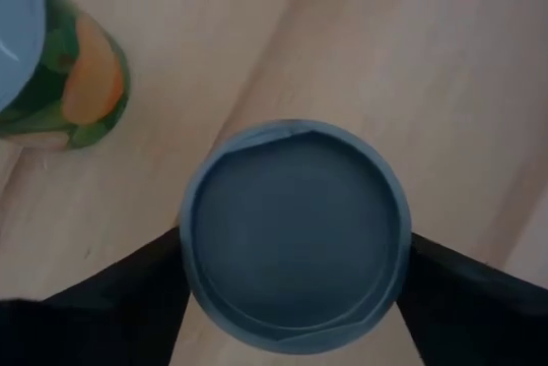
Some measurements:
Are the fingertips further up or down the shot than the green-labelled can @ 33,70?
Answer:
down
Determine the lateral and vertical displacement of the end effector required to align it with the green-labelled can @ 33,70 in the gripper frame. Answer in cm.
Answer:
7.8 centimetres left, then 5.5 centimetres up
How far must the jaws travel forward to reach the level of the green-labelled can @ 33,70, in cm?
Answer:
about 0.5 centimetres
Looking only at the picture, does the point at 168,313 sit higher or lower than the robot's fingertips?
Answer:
lower
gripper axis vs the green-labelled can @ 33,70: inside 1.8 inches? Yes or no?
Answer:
no
